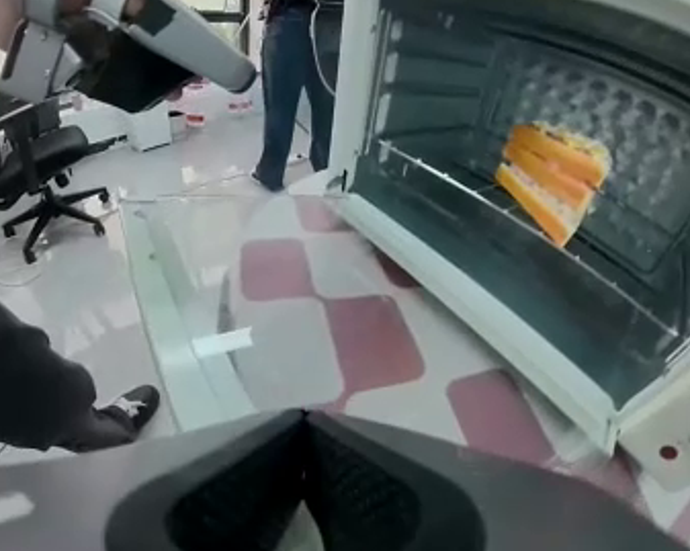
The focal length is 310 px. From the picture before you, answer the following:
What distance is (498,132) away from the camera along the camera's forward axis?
1.303 feet

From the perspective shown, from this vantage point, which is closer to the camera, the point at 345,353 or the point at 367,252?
the point at 345,353

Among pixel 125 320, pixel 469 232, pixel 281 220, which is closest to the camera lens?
pixel 469 232

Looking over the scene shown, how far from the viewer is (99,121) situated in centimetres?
170.7

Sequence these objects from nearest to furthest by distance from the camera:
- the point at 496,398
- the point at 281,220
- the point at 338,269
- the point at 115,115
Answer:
1. the point at 496,398
2. the point at 338,269
3. the point at 281,220
4. the point at 115,115

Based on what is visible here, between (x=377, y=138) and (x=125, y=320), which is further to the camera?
(x=125, y=320)

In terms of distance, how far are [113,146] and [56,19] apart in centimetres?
263.9

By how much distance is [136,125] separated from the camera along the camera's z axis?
175.4 cm

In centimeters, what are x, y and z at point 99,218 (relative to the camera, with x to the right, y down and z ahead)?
(-133.2, -30.2, 136.2)

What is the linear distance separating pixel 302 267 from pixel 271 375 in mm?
115

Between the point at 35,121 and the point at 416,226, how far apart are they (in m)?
1.894

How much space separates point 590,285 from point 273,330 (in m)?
0.237

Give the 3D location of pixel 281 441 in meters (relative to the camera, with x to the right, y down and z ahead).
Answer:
(-0.020, 0.055, 0.094)

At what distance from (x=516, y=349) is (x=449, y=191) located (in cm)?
14.0

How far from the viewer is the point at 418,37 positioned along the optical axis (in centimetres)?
25.5

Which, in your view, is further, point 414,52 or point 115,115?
point 115,115

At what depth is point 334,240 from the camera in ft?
1.077

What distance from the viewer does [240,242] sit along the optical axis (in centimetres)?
30.8

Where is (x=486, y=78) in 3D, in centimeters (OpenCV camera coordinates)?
(19.7, -26.1, 36.0)

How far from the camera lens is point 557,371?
0.204 meters

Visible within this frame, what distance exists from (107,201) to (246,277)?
178.7cm

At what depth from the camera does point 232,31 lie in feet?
7.981

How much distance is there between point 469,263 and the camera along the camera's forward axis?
0.259 m
